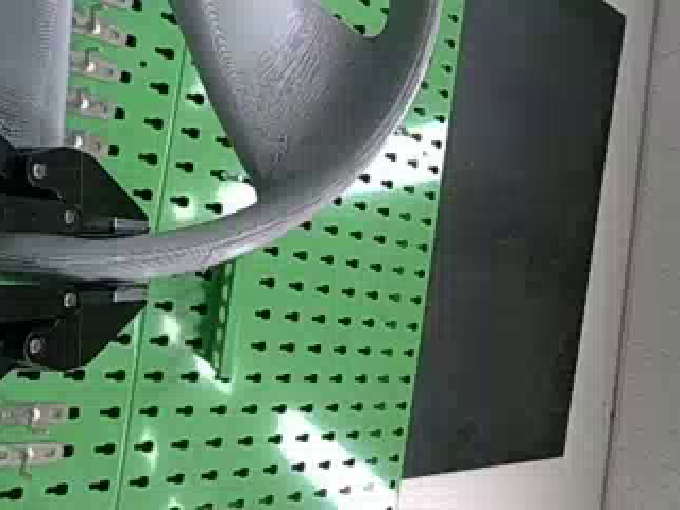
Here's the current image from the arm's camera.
Along the viewing direction, how far away is point 604,77?
A: 35.6 cm
B: 19.2 cm
C: 122.5 cm
D: 66.0 cm

C: 122.5 cm

For this image, determine the depth of point 379,194.
A: 81.2 cm
B: 42.3 cm

A: 81.2 cm

Point 500,472 is how far from the camera?
A: 289.0 cm
B: 180.1 cm
C: 112.2 cm
D: 463.7 cm

C: 112.2 cm

What's the depth of point 130,436 in this frame?
A: 61.9 cm
B: 29.3 cm

A: 61.9 cm

What's the z-distance of point 500,332 from the camera?
A: 107.8 cm
B: 51.0 cm

A: 107.8 cm

